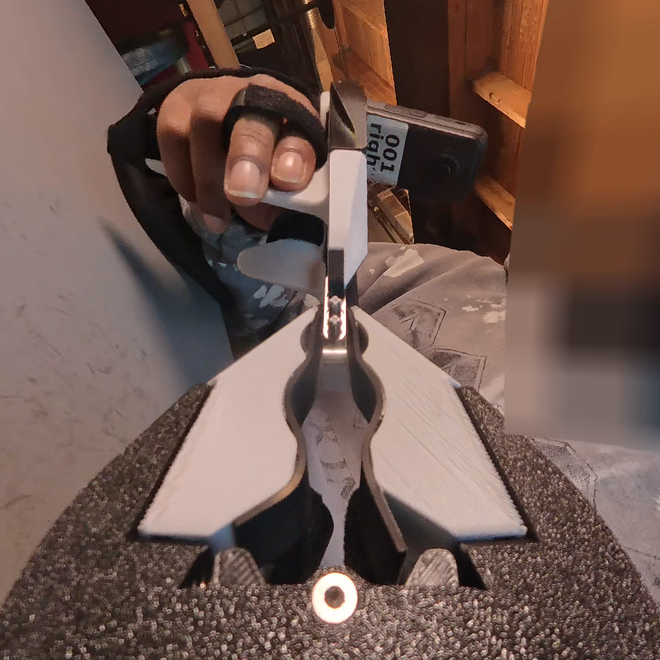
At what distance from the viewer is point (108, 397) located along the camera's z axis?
0.165m

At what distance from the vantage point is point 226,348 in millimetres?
356

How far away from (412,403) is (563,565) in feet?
0.136

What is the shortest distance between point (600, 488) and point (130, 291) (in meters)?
0.324

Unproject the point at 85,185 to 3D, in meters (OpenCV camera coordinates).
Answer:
(-0.146, -0.085, 0.243)

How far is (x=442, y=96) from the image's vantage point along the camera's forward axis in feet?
13.289

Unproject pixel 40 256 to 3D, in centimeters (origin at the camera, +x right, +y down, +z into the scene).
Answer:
(-12.1, -3.0, 16.9)

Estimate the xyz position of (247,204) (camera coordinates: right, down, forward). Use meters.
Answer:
(-0.032, -0.050, 0.160)

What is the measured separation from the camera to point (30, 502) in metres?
0.110

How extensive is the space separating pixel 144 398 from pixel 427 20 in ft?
15.099

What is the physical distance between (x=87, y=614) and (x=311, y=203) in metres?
0.143

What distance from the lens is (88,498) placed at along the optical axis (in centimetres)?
6.9

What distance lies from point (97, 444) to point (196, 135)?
14.4 centimetres

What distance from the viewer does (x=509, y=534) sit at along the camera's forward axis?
0.061m

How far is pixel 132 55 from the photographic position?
569 mm

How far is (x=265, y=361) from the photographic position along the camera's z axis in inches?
4.12

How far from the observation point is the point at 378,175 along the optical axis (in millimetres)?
268

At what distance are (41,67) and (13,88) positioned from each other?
2.76 inches
